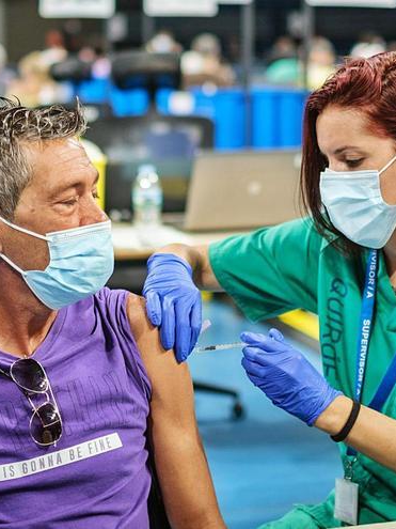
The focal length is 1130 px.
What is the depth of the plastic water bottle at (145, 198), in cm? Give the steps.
Edge pixels: (147, 163), (147, 225)
Physical size ≈ 20.8 cm
Size in the image = 225 - 163 = 62 px
Distance from the camera = focal length * physical size / size in the image = 1130 * 20.8 / 62 = 379.1 cm
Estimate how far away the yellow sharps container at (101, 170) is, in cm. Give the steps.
Edge pixels: (84, 138), (103, 208)
Physical size ≈ 24.2 cm
Size in the image = sqrt((103 - 84)^2 + (208 - 138)^2) = 73 px
Distance from the camera = focal length * physical size / size in the image = 1130 * 24.2 / 73 = 374.6 cm
